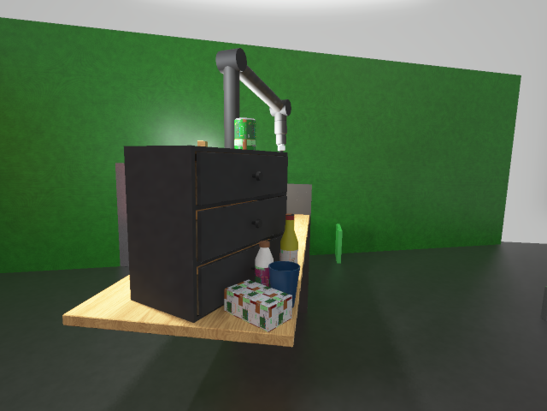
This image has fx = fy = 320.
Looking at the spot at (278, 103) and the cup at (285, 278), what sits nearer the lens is the cup at (285, 278).
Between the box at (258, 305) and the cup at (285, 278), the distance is 0.11 m.
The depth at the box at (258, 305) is 0.77 m.
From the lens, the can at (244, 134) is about 1.07 m away.
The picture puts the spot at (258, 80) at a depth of 1.46 m.
